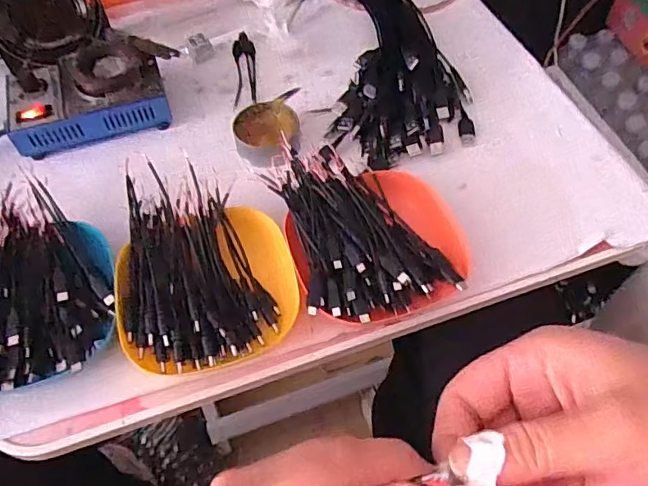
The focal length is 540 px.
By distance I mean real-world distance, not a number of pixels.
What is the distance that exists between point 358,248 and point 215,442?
0.533 m

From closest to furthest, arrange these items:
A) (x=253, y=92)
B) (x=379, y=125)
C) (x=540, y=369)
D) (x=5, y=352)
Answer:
(x=540, y=369)
(x=5, y=352)
(x=379, y=125)
(x=253, y=92)

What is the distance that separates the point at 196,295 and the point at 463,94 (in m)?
0.345

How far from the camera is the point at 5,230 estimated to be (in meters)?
0.446

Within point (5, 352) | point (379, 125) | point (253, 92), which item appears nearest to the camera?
point (5, 352)

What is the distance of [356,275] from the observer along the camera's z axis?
1.349ft

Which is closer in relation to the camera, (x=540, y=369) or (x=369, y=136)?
(x=540, y=369)

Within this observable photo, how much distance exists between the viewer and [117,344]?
1.308ft

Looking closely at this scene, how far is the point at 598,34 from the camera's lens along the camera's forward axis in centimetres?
106.5

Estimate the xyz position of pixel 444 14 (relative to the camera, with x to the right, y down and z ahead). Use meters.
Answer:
(0.142, -0.269, 0.637)

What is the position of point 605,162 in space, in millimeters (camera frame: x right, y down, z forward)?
(266, -76, 511)

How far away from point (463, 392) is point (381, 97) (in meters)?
0.371

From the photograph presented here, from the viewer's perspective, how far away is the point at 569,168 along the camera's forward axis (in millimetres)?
512

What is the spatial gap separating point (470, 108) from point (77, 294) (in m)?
0.413

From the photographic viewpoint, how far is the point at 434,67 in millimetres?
570

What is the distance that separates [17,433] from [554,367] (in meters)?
0.373

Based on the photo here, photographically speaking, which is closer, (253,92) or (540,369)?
(540,369)

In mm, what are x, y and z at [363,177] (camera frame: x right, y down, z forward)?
(35, -57, 477)

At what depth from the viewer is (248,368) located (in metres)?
0.411

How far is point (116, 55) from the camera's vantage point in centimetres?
53.3

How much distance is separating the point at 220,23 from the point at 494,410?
0.580 meters

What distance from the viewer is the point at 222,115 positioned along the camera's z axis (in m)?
0.564
